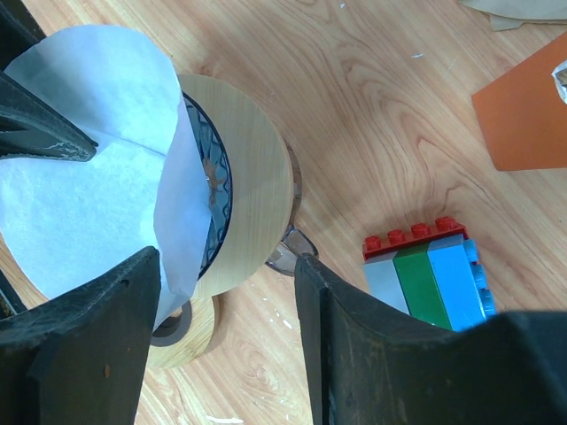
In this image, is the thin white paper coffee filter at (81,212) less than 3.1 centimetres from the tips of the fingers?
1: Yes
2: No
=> 2
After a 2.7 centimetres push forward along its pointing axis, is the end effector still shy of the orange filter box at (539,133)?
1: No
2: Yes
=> 2
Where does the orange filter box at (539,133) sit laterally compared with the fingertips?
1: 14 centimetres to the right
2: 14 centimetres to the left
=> 1
